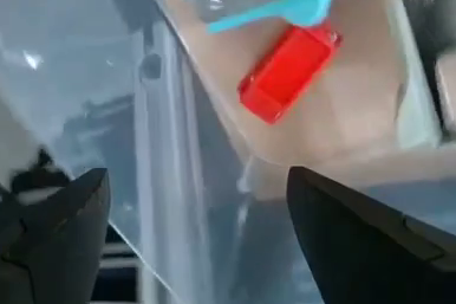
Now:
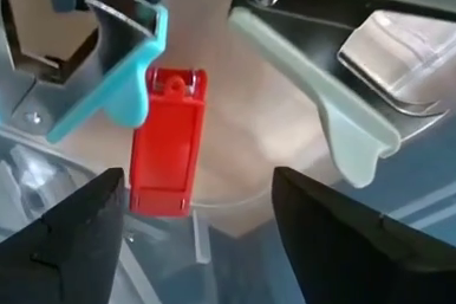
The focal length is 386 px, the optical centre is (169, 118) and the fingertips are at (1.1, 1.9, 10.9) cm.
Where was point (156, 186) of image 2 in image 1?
[268, 84]
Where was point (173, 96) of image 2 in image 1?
[320, 35]
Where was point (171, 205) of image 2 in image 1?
[268, 111]
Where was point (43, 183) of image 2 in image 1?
[168, 57]
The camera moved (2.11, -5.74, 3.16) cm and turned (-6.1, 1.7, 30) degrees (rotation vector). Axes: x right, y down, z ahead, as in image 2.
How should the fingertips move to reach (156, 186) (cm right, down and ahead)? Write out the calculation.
Match in image 1: (268, 84)
Lens distortion: small
Corrected for the turn = (268, 84) rotated by (6.1, -1.7, -30) degrees = (217, 1)
Disparity in y = 1 - 186 = -185 px
Pixels from centre = 1 - 118 = -117 px
Depth = (focal length * move down - pixels from centre * move ahead) / disparity = (386 * (-5.74) - (-117) * 3.16) / (-185) = (-2215.64 - (-369.72)) / (-185) = -1845.92 / (-185) = 10.0 cm
Right of the camera = (x - centre x) * depth / focal length = (156 - 169) * 10.0 / 386 = -0.3 cm
Down from the camera = (y - centre y) * depth / focal length = (186 - 118) * 10.0 / 386 = 1.8 cm
From the fingertips = (right, down, depth) - fingertips = (-0.3, 1.8, 10.0) - (1.1, 1.9, 10.9) = (-1.4, -0.1, -0.9) cm
Between the fingers? yes
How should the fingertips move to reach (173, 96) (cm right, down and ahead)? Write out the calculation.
Match in image 1: (320, 35)
Lens distortion: small
Corrected for the turn = (320, 35) rotated by (6.1, -1.7, -30) degrees = (239, -71)
Disparity in y = -71 - 96 = -167 px
Pixels from centre = -71 - 118 = -189 px
Depth = (focal length * move down - pixels from centre * move ahead) / disparity = (386 * (-5.74) - (-189) * 3.16) / (-167) = (-2215.64 - (-597.24)) / (-167) = -1618.4 / (-167) = 9.7 cm
Right of the camera = (x - centre x) * depth / focal length = (173 - 169) * 9.7 / 386 = 0.1 cm
Down from the camera = (y - centre y) * depth / focal length = (96 - 118) * 9.7 / 386 = -0.6 cm
From the fingertips = (right, down, depth) - fingertips = (0.1, -0.6, 9.7) - (1.1, 1.9, 10.9) = (-1.0, -2.5, -1.2) cm
Between the fingers? no
